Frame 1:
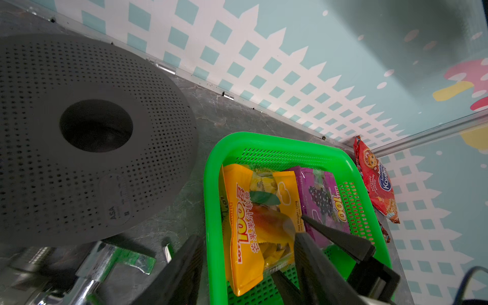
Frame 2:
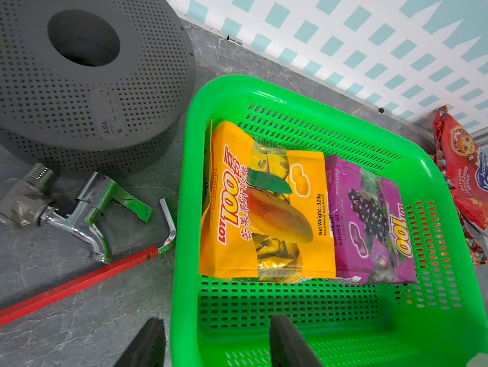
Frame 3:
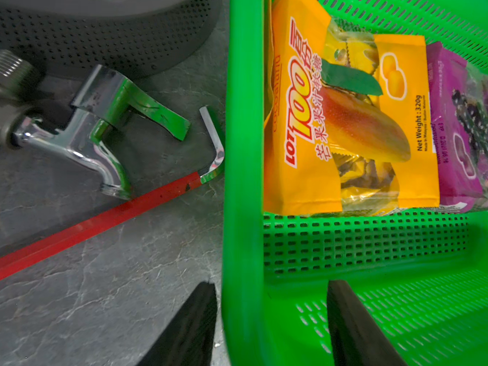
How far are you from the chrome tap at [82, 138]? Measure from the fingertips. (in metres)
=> 0.13 m
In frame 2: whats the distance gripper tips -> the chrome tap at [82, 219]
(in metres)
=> 0.16 m
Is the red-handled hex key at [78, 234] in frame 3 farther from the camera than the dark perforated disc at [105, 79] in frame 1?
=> nope
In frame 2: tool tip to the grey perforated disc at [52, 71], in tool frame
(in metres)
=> 0.13 m left, 0.09 m up, 0.14 m forward
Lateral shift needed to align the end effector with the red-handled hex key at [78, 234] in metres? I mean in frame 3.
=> 0.11 m left
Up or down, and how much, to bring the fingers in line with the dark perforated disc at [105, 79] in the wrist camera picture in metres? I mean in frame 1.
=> 0.07 m up
